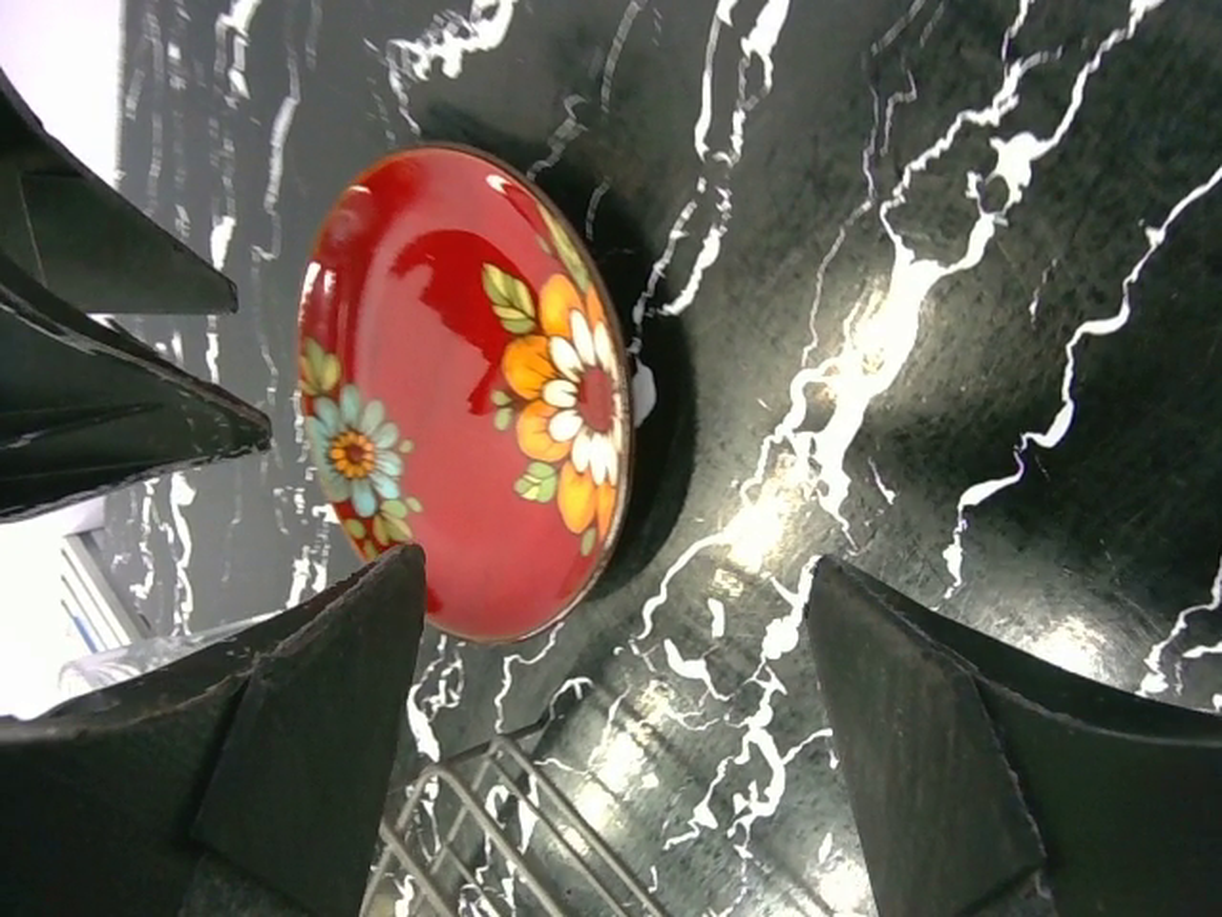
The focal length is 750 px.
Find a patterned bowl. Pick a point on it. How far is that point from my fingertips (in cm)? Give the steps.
Where the fingertips would meet: at (609, 564), depth ≈ 14.9 cm
Patterned bowl: at (464, 383), depth ≈ 24.7 cm
Forward = object depth - fingertip depth = 24.7 - 14.9 = 9.8 cm
Right of the fingertips ≈ -4.9 cm
Down from the fingertips ≈ -4.7 cm
Total distance = √(forward² + right² + down²) = √(9.8² + (-4.9)² + (-4.7)²) = 11.9 cm
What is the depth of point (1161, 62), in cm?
13.0
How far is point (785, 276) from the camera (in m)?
0.18
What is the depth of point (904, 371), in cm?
16.7
